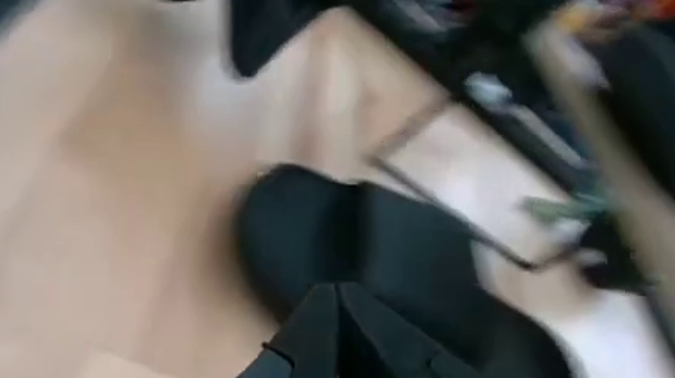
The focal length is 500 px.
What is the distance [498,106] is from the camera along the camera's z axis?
661mm

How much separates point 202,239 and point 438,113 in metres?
0.375

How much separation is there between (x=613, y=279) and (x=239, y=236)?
0.483 m

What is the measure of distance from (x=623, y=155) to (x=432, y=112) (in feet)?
1.039

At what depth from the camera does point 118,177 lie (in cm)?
21.9

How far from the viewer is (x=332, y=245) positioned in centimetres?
26.2

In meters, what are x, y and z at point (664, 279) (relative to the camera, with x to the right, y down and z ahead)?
(0.122, 0.035, 0.200)

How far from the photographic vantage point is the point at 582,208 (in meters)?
0.600

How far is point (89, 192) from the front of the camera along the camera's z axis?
20.3cm

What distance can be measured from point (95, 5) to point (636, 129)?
0.278 m

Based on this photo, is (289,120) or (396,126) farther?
(396,126)

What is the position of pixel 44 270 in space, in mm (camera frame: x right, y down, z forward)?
(-107, 30, 172)

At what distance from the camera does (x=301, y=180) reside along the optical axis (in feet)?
0.944

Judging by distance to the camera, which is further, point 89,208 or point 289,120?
point 289,120

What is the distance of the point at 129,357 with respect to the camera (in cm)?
17.5

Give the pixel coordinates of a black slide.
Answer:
(408,285)

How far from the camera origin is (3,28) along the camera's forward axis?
0.732 ft

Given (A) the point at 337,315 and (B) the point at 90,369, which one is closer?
(A) the point at 337,315
